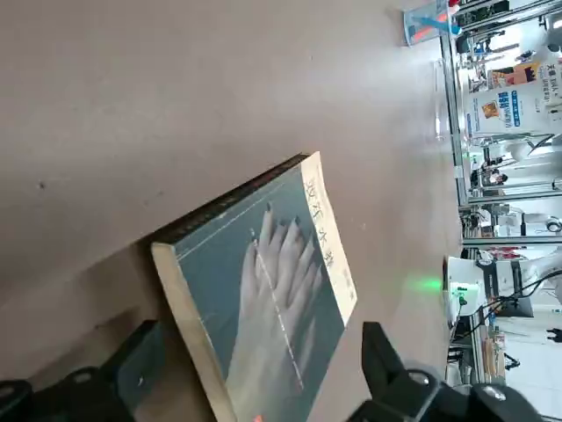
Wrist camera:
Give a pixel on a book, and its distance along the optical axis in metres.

271,289, 0.218 metres

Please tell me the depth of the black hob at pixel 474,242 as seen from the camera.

This image doesn't seem to have a black hob in it.

